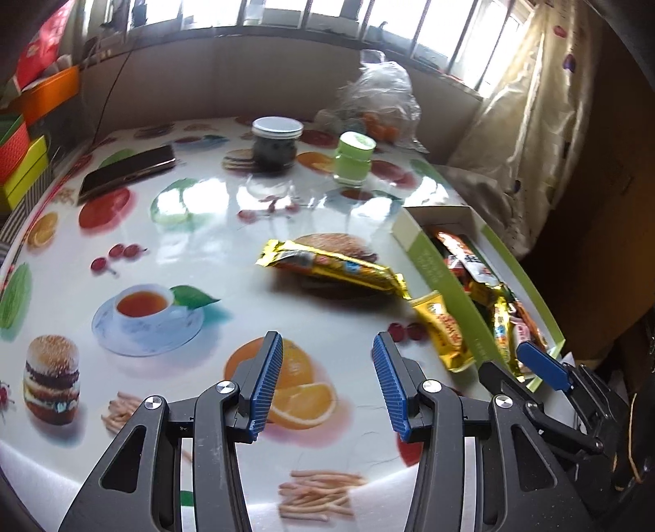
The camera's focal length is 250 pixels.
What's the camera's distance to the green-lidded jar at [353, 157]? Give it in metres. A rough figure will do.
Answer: 0.31
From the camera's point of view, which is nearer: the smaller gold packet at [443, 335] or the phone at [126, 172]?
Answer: smaller gold packet
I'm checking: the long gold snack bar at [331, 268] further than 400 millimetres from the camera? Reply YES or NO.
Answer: NO
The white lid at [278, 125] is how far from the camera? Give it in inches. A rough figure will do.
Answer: 12
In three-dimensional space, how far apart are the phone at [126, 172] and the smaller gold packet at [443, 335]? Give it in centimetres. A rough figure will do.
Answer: 44
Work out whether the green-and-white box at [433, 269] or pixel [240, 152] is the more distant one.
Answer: pixel [240, 152]
